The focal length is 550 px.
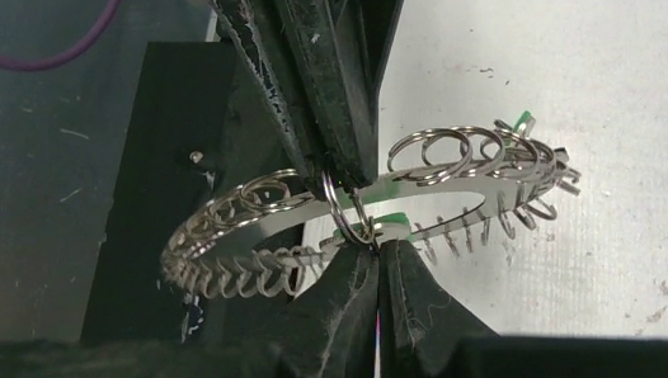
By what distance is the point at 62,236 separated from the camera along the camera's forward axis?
15.51 inches

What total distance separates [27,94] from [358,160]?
15.56 inches

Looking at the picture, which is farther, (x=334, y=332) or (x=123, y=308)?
(x=123, y=308)

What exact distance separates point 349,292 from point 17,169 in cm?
39.1

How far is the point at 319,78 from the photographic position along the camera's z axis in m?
0.118

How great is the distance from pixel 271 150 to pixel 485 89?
0.482 ft

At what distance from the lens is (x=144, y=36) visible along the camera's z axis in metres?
0.424

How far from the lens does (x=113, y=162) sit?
40.0 cm

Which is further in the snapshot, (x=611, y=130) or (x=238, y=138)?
(x=238, y=138)

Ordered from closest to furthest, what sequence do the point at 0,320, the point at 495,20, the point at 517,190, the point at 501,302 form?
the point at 517,190 < the point at 501,302 < the point at 495,20 < the point at 0,320

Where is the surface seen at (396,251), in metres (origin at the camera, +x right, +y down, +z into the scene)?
(0.015, 0.015, 0.129)

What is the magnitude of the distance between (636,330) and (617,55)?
0.563 ft

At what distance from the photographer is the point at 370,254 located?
0.446 ft

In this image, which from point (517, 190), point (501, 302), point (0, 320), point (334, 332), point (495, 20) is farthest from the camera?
point (0, 320)

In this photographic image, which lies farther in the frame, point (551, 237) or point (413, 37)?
point (413, 37)

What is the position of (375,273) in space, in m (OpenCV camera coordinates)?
(0.010, 0.019, 0.125)

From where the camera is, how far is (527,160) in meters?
0.148

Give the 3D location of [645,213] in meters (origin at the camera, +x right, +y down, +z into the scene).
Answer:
(0.183, 0.015, 0.307)

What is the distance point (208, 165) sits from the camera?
38.1 cm

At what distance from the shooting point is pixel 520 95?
1.130ft

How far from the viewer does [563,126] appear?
0.332 meters

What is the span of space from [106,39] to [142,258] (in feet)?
0.571

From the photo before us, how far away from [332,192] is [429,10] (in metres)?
0.285
